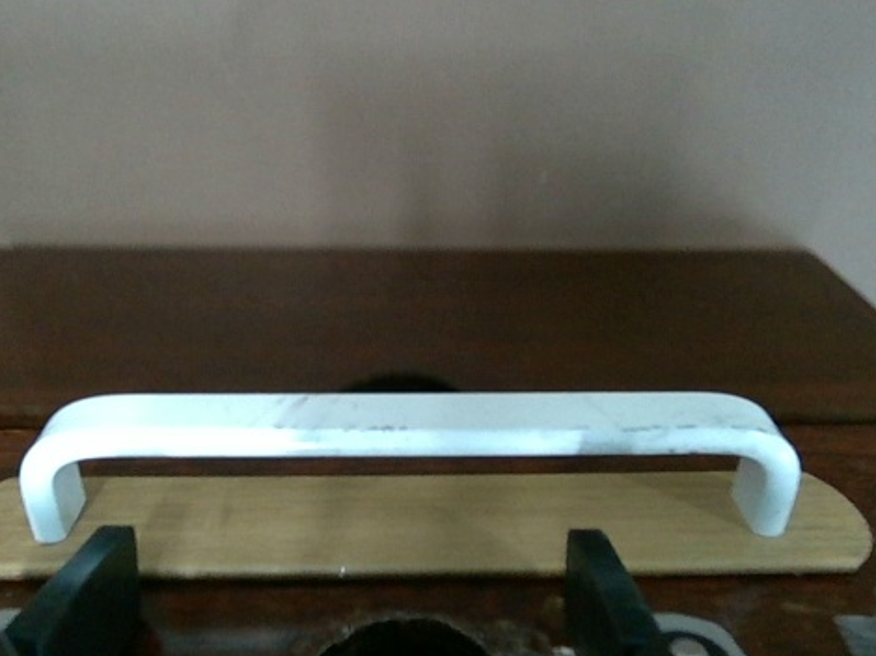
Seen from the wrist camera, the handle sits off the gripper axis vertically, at 3.7 centimeters up.
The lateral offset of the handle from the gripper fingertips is 1.5 centimeters to the left.
